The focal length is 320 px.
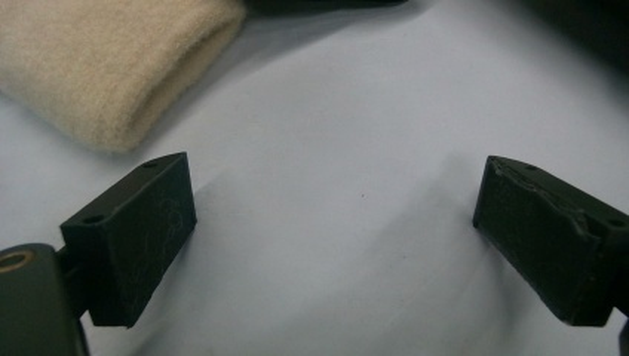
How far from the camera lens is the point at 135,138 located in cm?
10.4

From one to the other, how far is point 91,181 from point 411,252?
0.105 metres

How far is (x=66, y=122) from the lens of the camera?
99 mm

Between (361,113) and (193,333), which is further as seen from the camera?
(361,113)

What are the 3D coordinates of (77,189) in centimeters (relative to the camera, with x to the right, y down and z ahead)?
(-7.7, 0.4, 10.3)

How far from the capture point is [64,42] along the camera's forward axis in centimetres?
10.1

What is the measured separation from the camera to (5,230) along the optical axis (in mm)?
97

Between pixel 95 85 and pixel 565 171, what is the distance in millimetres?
157

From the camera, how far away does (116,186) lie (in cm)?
7.2

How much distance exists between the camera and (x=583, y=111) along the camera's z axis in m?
0.123

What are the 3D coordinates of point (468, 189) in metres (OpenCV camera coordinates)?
(0.051, 0.004, 0.107)

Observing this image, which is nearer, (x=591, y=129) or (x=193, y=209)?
(x=193, y=209)

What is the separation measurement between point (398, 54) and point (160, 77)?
0.090 m

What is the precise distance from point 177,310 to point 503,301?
9.3cm

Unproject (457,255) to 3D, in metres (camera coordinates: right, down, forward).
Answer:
(0.044, 0.024, 0.098)

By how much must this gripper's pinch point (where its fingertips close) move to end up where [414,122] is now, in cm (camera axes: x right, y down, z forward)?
(2.7, -2.2, 0.6)

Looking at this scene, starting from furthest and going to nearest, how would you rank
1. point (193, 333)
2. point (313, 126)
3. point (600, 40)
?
point (600, 40), point (313, 126), point (193, 333)

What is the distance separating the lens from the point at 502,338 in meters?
0.088

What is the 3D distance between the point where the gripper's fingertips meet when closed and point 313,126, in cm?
2.3

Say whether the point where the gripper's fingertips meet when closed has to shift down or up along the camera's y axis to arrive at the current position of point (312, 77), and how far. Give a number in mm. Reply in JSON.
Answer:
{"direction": "up", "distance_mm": 41}

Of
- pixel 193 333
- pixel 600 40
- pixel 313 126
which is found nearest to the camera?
pixel 193 333

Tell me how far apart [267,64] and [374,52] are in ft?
0.144

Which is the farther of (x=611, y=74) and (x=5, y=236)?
(x=611, y=74)

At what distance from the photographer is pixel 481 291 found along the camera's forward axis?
3.68 inches

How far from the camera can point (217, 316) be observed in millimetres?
89

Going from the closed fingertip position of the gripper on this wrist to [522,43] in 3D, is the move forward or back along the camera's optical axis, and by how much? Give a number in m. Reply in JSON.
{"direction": "forward", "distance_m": 0.024}

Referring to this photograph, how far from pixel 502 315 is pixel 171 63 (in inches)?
4.92
